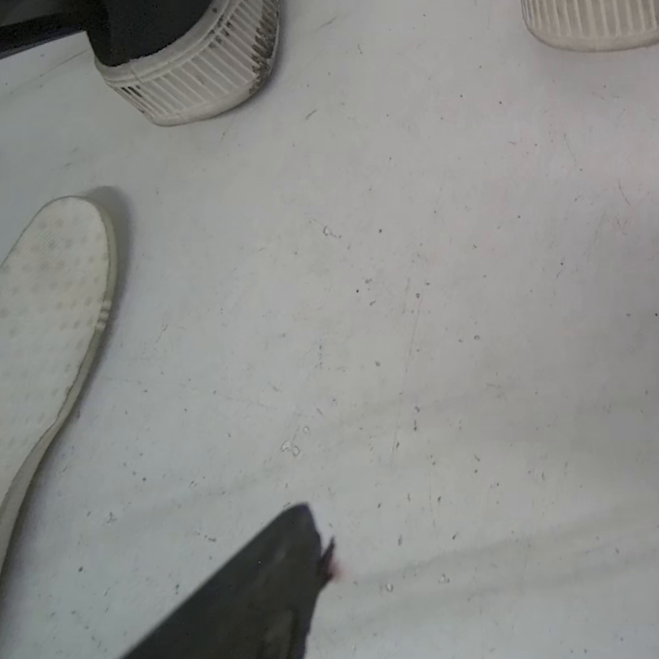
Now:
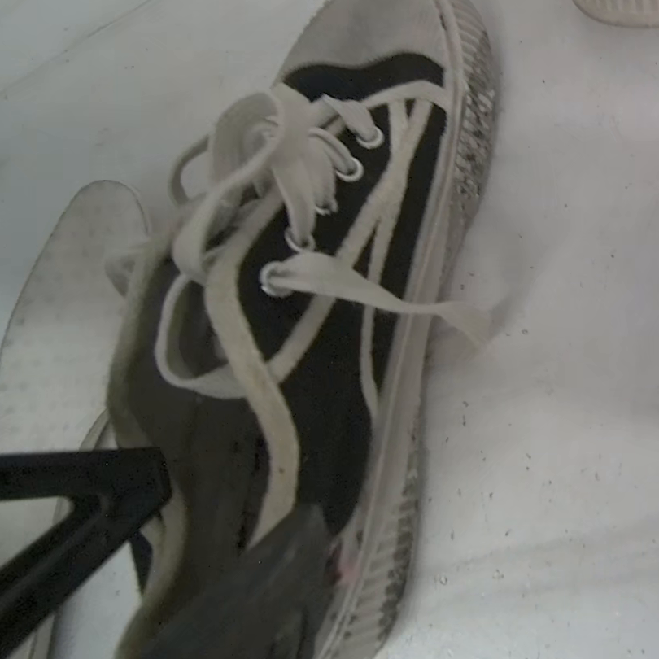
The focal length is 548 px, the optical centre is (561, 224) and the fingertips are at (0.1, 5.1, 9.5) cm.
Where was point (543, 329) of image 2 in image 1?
[494, 335]
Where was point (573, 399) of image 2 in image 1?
[521, 401]
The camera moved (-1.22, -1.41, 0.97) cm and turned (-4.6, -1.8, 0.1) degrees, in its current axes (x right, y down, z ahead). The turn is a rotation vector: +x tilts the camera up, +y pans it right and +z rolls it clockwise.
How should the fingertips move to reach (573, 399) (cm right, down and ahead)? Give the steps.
Match in image 1: (521, 401)
Lens distortion: small
Corrected for the turn = (521, 401) rotated by (4.6, 1.8, -0.1) degrees = (539, 353)
Disparity in y = 353 − 399 = -46 px
Pixels from centre = 353 − 224 = 129 px
Depth = (focal length × move down − pixels from centre × move ahead) ÷ disparity = (548 × (-1.41) − 129 × 0.97) ÷ (-46) = (-772.68 − 125.13) ÷ (-46) = -897.81 ÷ (-46) = 19.5 cm
Right of the camera ≈ 0.4 cm
Down from the camera ≈ 5.8 cm
From the fingertips = (right, down, depth) − fingertips = (0.4, 5.8, 19.5) − (0.1, 5.1, 9.5) = (0.3, 0.7, 10.0) cm
Is that point where the fingertips would close? no
